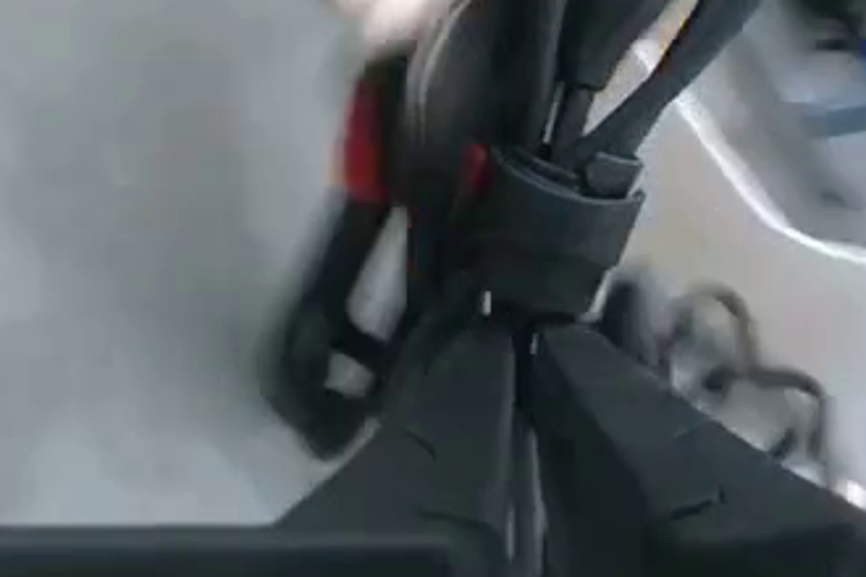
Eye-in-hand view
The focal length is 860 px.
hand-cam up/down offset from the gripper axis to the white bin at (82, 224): Up 4 millimetres.
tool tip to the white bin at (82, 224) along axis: 31 millimetres.
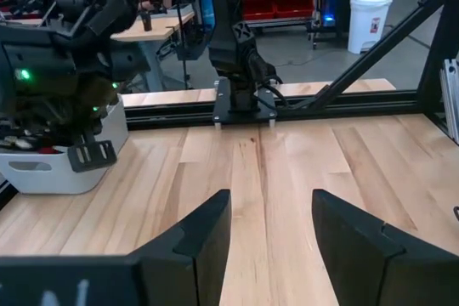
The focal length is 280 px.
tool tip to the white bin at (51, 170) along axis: 254 millimetres.
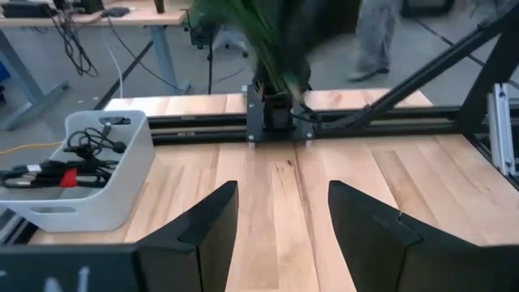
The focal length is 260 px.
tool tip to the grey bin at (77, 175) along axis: 256 millimetres.
